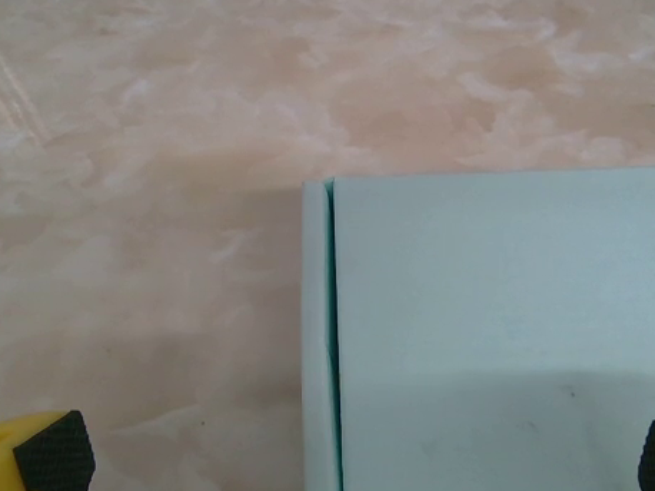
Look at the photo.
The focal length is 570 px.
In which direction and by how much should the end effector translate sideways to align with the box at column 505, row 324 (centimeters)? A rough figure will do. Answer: For the fingers to line up with the box at column 505, row 324, the hand should shift 3 centimeters to the right.
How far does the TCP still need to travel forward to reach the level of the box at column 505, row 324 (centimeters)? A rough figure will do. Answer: Only counting the approach direction, the box at column 505, row 324 is forward of the fingertip plane by 4 centimeters.
